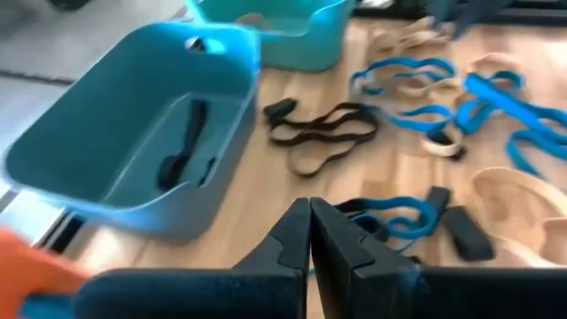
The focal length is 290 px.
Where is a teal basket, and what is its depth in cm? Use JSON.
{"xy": [87, 155], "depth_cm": 33.7}
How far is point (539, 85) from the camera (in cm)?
42.5
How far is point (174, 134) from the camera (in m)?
0.419
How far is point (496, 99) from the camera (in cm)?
37.8
